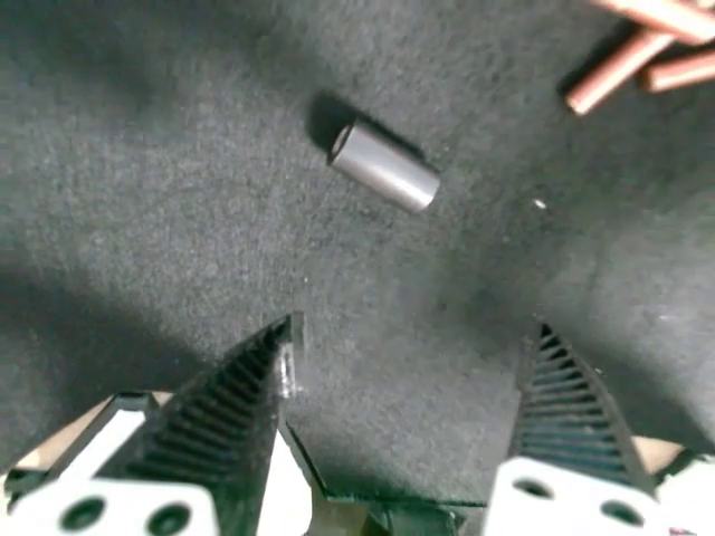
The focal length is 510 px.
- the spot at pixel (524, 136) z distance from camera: 17.2 centimetres
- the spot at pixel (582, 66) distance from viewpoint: 16.3 centimetres
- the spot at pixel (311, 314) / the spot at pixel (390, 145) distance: 7.3 centimetres
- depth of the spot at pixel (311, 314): 19.8 centimetres
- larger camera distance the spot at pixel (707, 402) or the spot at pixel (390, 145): the spot at pixel (707, 402)
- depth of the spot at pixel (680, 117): 17.2 centimetres
